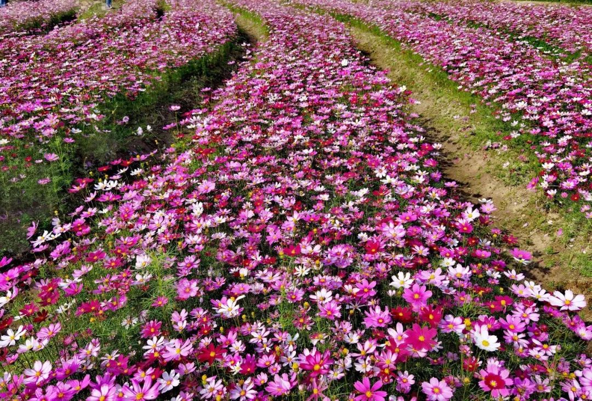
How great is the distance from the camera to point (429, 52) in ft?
35.1

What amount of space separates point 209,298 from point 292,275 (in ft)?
2.89

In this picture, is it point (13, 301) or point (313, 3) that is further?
point (313, 3)

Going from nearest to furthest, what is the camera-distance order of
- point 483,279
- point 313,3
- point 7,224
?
point 483,279
point 7,224
point 313,3

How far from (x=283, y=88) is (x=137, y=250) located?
6141mm

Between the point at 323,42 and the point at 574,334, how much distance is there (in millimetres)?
12643

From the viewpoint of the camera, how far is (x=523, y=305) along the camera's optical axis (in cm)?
282

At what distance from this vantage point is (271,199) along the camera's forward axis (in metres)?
4.43

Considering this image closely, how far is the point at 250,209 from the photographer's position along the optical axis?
432 cm

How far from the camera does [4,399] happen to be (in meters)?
2.15

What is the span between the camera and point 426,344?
1999 mm

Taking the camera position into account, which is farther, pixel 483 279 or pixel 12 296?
pixel 483 279

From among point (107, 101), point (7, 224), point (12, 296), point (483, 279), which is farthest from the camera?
point (107, 101)

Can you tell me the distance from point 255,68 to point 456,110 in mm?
6365

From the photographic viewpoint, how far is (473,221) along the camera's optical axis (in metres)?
4.52

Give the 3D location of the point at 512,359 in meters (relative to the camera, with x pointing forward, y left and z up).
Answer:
(2.54, -1.73, -1.27)

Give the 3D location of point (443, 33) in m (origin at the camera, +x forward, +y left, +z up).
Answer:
(12.55, -5.80, 6.59)

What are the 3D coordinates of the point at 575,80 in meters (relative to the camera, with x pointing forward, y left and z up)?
(7.25, -6.38, 2.72)

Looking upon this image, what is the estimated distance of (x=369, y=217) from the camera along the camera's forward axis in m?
4.30

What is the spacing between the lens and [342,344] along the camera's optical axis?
8.64 ft

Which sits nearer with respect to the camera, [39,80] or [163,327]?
[163,327]

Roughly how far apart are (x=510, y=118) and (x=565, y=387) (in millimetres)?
5665

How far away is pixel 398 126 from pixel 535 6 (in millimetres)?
20807
